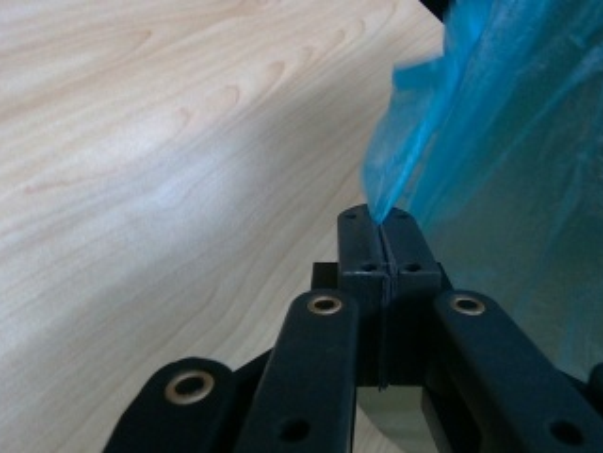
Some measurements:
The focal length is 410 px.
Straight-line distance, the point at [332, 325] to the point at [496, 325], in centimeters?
2.7 cm
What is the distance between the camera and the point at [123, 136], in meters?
0.235 m
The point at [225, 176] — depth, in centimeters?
24.7 cm
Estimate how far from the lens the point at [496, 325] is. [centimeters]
6.5 cm
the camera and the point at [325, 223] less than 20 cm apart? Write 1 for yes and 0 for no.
0
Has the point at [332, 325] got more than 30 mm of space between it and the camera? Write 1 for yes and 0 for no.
1
